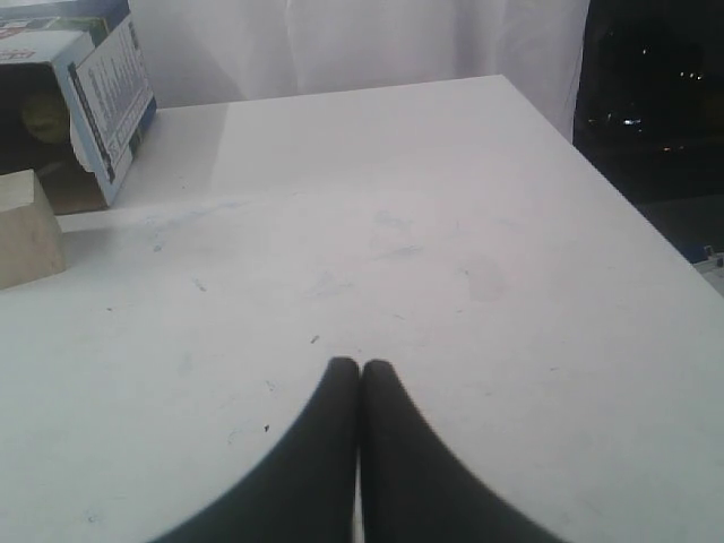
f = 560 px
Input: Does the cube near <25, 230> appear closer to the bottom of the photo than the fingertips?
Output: No.
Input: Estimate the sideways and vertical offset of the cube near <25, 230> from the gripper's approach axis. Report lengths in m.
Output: 0.247m to the left, 0.062m down.
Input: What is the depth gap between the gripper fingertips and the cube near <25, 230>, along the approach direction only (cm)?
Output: 30.1cm.
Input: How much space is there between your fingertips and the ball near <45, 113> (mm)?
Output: 443mm.
